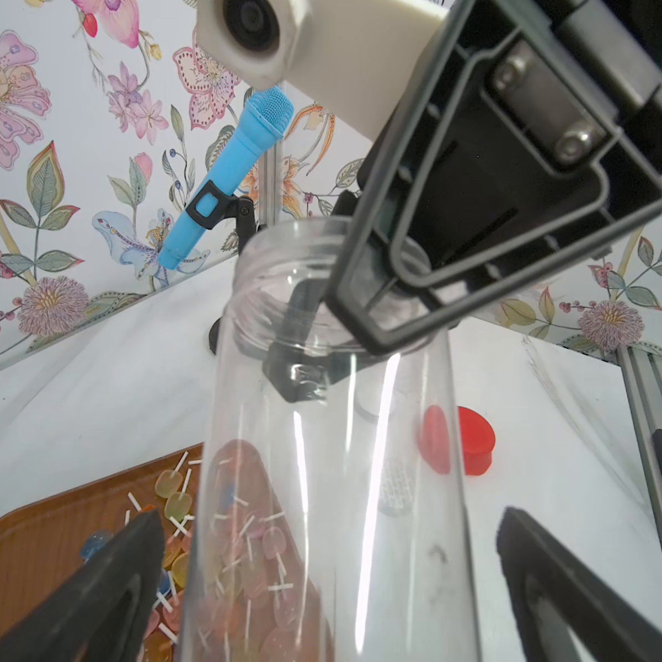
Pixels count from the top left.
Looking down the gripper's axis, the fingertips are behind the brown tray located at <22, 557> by 0.12 m.
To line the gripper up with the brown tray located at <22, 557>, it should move 0.24 m to the left and 0.19 m down.
